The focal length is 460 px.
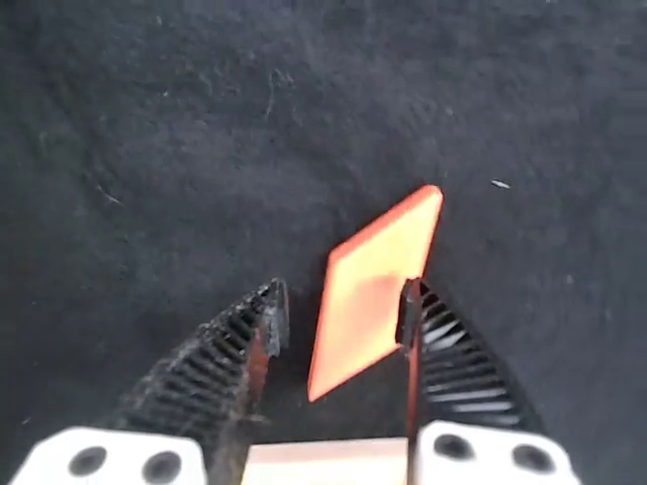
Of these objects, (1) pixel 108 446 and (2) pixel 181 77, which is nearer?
(1) pixel 108 446

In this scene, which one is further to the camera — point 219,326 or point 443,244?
point 443,244

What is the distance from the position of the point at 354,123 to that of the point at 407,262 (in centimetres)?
4.5

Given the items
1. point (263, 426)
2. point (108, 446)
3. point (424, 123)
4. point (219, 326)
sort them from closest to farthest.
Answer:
point (108, 446)
point (219, 326)
point (424, 123)
point (263, 426)

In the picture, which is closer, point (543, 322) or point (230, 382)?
point (230, 382)

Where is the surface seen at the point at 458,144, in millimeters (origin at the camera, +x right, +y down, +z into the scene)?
(41, -26, 134)

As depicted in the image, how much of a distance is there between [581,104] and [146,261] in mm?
135

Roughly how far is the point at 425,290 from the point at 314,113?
0.056m

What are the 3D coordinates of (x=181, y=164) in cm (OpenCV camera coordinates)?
(-3.7, -1.9, 12.4)

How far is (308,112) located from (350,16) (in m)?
0.026

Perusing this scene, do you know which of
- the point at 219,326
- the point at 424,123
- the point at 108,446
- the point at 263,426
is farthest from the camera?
the point at 263,426

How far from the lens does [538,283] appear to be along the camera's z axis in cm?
15.6

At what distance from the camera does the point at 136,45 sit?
0.369ft

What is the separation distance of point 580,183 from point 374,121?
0.070 metres

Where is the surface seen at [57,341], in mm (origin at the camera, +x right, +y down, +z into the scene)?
(-78, 32, 138)

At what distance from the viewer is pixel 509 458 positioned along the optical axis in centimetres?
7.4

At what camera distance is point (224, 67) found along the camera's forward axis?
4.59 inches

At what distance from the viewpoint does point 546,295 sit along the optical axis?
0.158m

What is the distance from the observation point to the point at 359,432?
0.551 ft

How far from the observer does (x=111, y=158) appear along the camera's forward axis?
4.78 inches

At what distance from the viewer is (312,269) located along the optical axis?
5.57 inches

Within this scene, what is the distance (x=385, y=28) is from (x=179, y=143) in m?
0.062

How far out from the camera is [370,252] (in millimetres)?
136
